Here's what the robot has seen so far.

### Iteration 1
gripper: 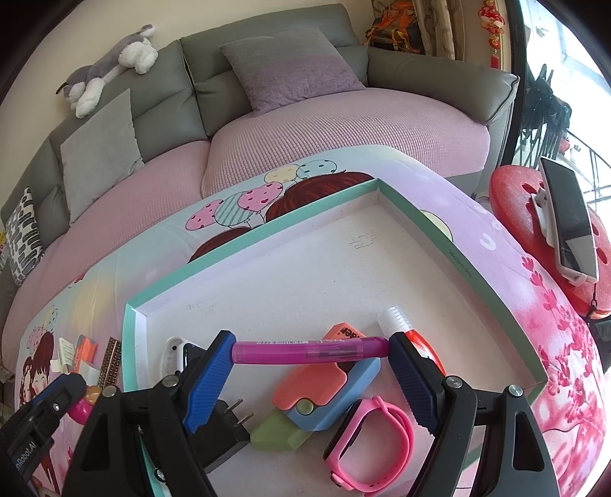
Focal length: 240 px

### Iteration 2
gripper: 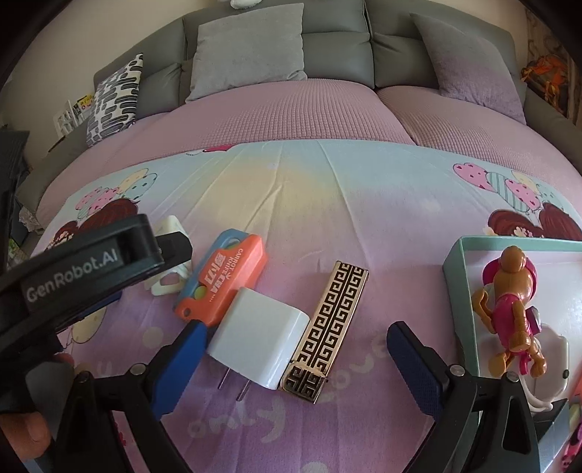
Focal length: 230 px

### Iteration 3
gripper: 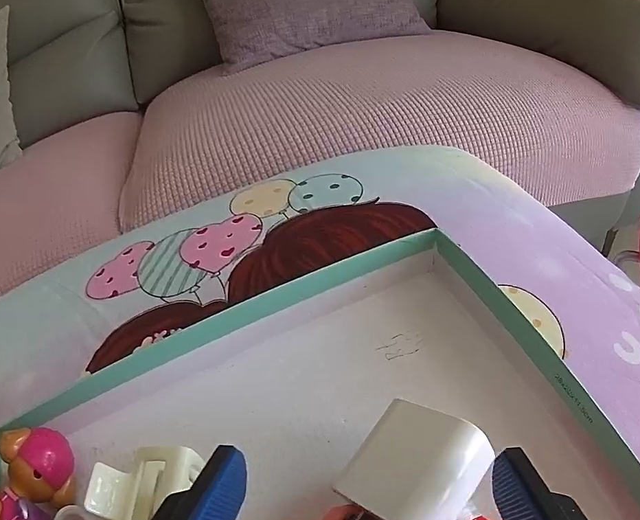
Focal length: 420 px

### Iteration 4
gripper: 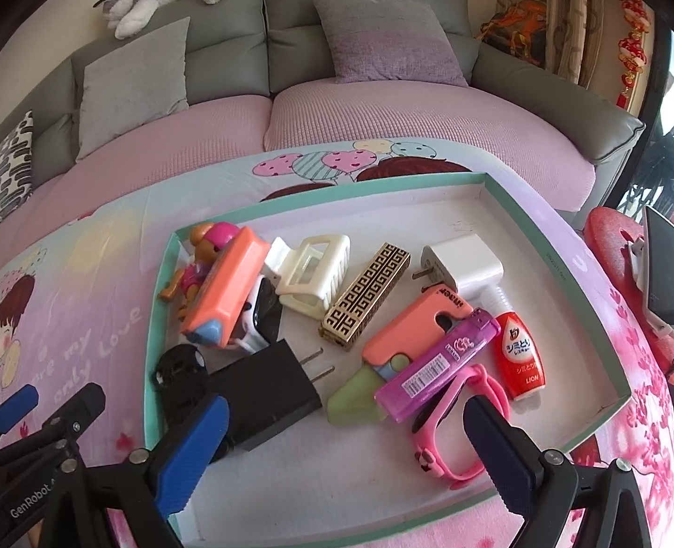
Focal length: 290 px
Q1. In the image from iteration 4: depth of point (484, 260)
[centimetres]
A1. About 17.2 cm.

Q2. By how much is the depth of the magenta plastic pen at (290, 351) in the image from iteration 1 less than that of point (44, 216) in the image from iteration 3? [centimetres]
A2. 33.1 cm.

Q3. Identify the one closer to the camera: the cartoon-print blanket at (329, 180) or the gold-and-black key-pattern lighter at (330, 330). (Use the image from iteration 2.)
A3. The gold-and-black key-pattern lighter.

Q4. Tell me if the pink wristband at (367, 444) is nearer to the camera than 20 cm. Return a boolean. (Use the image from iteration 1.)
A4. True

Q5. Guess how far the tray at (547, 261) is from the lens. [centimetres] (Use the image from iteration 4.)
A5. About 18.3 cm.

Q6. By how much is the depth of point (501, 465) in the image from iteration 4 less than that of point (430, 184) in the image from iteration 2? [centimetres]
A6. 12.1 cm.

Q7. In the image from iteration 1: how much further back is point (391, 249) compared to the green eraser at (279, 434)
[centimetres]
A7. About 7.9 cm.

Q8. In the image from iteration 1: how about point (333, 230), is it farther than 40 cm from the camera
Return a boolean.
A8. False

